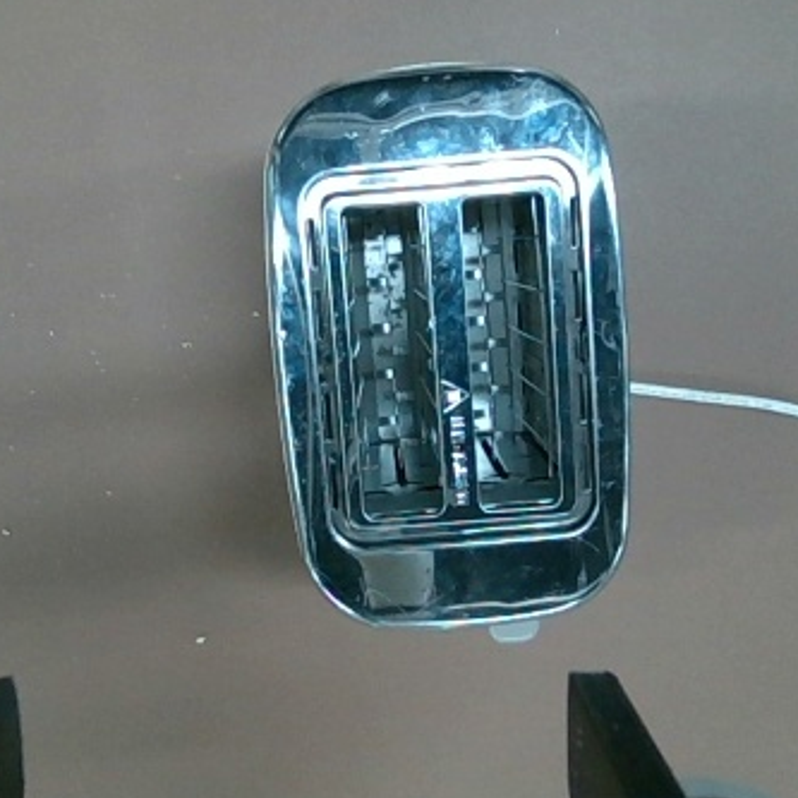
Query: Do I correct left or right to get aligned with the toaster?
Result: Right
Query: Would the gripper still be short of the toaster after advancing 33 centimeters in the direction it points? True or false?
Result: False
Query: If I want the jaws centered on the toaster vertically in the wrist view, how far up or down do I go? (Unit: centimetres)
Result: Up: 3.4 centimeters
